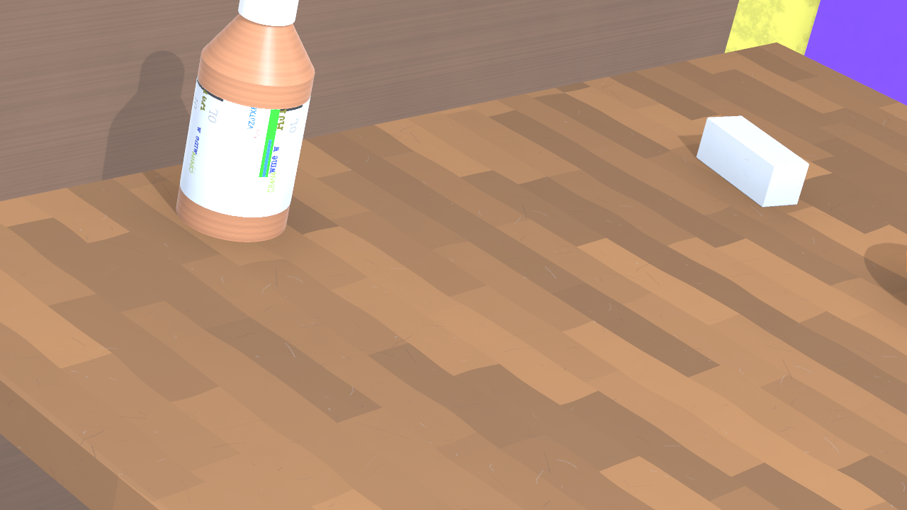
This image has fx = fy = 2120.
The estimated depth of point (233, 231) from the camera is 113cm.
The camera is separated from the bottle seen at (246, 125) by 110cm.
Seen from the camera, point (247, 23) lies at a depth of 110cm.
The estimated depth of the box seen at (752, 161) from the camera is 132cm.
